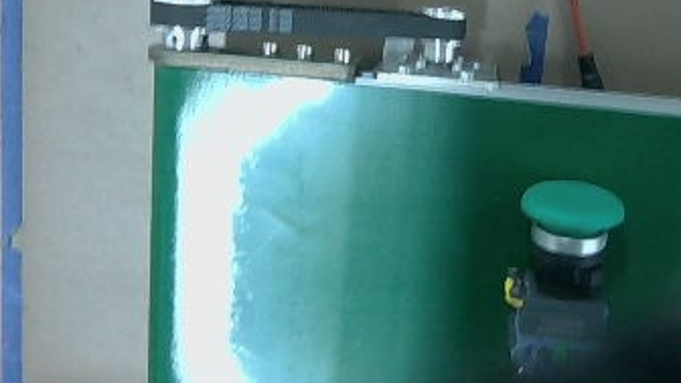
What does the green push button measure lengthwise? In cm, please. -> 3.9 cm
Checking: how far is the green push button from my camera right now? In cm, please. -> 35.4 cm
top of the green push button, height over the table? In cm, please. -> 9.6 cm
